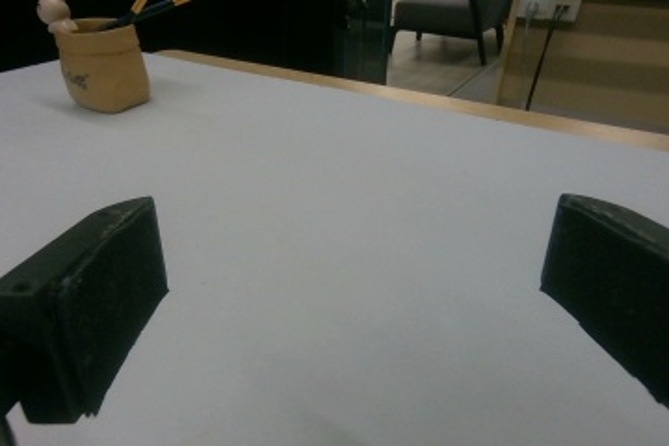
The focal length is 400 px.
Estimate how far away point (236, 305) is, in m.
0.198
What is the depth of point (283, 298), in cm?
20.2
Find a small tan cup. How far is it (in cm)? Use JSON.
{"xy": [103, 64], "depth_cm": 38.4}
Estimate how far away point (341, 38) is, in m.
1.583
